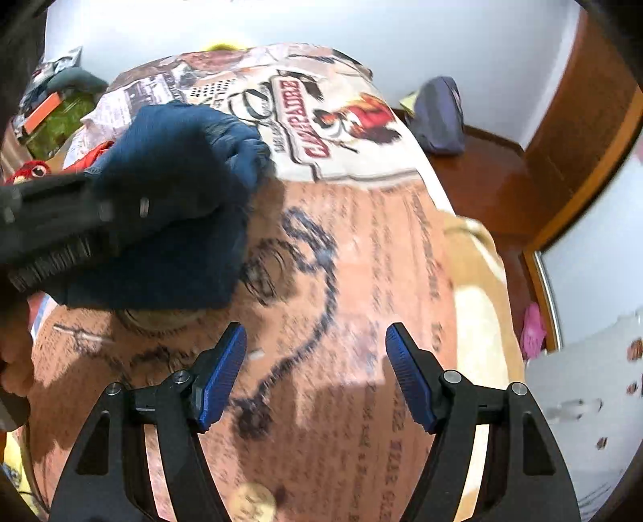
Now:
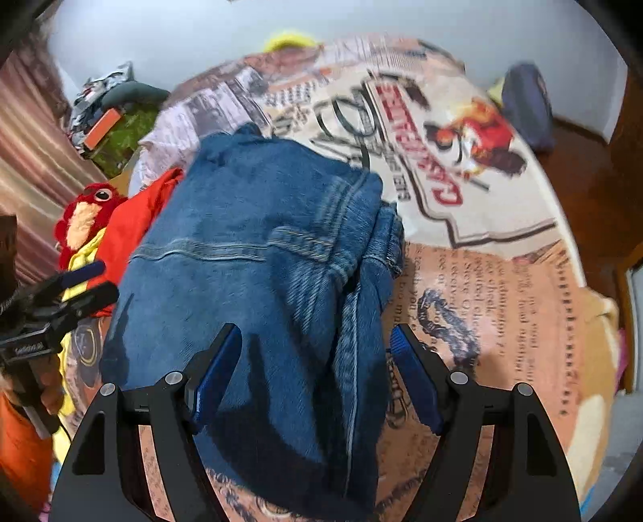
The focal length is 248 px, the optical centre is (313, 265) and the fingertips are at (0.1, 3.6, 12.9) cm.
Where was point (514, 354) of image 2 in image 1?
[369, 247]
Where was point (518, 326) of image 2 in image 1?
[370, 228]
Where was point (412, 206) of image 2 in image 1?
[285, 156]
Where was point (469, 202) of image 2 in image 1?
[336, 156]
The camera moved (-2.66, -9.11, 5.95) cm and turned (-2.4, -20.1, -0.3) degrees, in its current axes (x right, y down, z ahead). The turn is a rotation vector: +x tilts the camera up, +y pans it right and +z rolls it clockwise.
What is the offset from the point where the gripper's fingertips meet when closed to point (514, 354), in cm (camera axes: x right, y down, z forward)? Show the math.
Same point in image 1: (369, 247)
Lens distortion: too large to triangulate
Estimated depth ≈ 13.1 cm
Right of the camera ≈ 15.0 cm
Down from the camera ≈ 6.6 cm
From the fingertips = (right, down, depth) − fingertips = (15.0, 6.6, 13.1) − (0.1, 3.6, 12.9) = (14.9, 3.0, 0.2) cm
Would the fingertips close on that exact spot? no
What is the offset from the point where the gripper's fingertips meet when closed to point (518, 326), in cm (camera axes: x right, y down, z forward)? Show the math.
Same point in image 1: (370, 228)
Lens distortion: too large to triangulate
Estimated depth ≈ 13.9 cm
Right of the camera ≈ 15.8 cm
Down from the camera ≈ 4.7 cm
From the fingertips = (right, down, depth) − fingertips = (15.8, 4.7, 13.9) − (0.1, 3.6, 12.9) = (15.7, 1.1, 1.0) cm
Would the fingertips close on that exact spot? no
